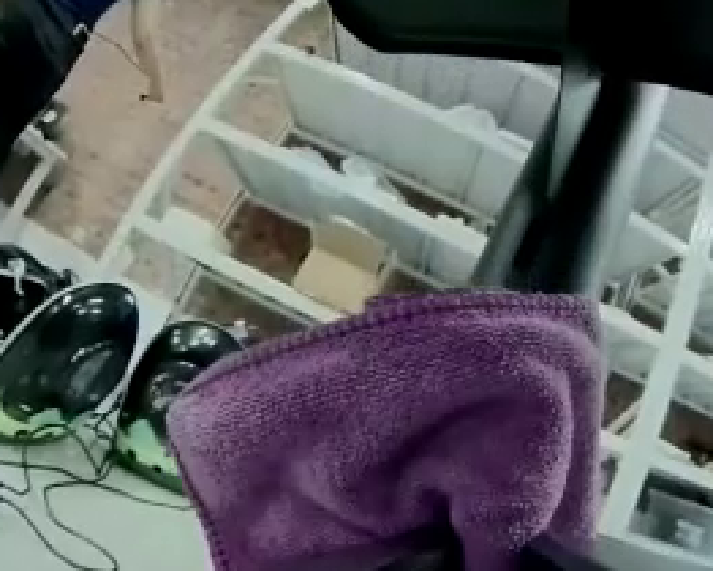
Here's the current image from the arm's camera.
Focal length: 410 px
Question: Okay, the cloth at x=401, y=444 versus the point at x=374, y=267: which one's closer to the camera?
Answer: the cloth at x=401, y=444

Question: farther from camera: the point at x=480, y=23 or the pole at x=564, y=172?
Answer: the point at x=480, y=23

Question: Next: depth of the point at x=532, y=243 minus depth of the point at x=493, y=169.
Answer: -149 cm

